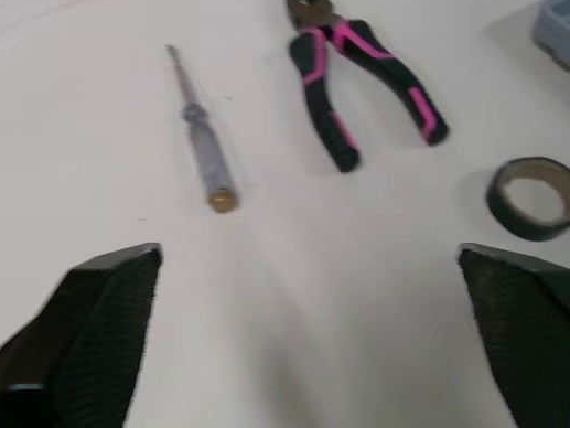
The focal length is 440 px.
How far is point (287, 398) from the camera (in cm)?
17.4
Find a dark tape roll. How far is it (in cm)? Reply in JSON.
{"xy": [540, 169], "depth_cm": 21.3}
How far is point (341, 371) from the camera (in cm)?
17.8
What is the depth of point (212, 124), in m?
0.245
